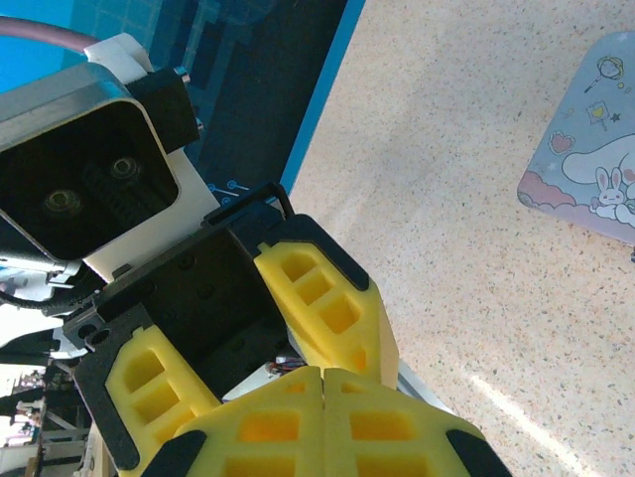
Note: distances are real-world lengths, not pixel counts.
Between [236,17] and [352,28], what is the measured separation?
0.206m

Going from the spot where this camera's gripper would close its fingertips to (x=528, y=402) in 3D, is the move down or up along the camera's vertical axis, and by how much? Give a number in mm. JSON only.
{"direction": "down", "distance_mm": 105}

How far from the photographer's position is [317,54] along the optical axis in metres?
0.759

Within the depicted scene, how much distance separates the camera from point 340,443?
0.060 metres

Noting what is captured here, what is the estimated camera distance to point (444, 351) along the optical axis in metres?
0.412

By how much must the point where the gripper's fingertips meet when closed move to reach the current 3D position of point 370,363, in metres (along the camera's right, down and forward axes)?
(0.013, -0.002, 0.012)

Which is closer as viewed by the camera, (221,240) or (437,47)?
(221,240)

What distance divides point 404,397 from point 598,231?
9.65 inches

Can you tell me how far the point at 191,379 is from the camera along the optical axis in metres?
0.108

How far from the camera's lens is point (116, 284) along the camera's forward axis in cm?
13.4

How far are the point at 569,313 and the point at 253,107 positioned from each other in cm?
62.6

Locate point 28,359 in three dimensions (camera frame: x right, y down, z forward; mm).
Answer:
(-299, 120, 396)

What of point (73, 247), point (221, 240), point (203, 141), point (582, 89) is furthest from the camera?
point (203, 141)

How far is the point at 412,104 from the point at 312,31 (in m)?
0.331

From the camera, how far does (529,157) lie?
0.376 meters

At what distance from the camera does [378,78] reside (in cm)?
60.0

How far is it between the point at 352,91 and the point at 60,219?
605 mm

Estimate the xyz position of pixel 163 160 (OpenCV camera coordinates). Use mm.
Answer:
(-49, -26, 121)

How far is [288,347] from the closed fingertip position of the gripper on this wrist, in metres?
0.083

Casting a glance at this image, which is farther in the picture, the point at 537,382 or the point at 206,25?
the point at 206,25

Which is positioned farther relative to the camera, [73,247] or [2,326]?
[2,326]

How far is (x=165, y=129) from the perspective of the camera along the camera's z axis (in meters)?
0.118

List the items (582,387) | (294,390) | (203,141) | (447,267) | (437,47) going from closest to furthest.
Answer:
(294,390) → (582,387) → (447,267) → (437,47) → (203,141)

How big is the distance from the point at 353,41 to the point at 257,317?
2.117 ft

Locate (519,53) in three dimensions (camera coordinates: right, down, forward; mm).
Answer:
(211, -199, 405)

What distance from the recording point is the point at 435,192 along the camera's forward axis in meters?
0.465

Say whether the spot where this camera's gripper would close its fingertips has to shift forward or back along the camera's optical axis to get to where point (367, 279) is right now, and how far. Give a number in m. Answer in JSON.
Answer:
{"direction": "forward", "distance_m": 0.028}
